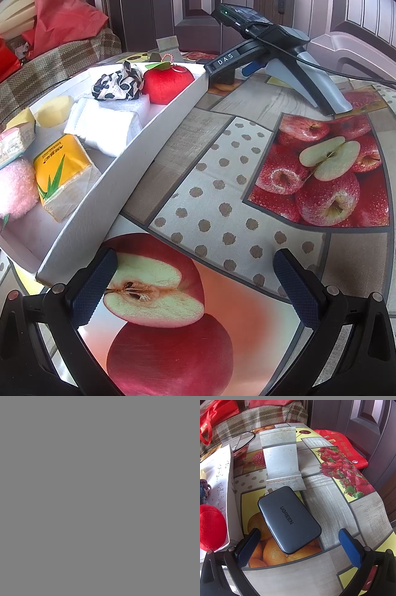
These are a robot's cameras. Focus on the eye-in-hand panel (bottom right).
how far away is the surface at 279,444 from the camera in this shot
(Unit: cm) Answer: 12.2 cm
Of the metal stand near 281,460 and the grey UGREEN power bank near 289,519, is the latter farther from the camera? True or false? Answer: false
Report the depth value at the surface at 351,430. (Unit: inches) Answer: 13.4 in
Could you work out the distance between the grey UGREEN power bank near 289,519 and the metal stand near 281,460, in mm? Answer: 100 mm
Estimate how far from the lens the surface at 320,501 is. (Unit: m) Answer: 0.128 m
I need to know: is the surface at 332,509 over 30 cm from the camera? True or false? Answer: false
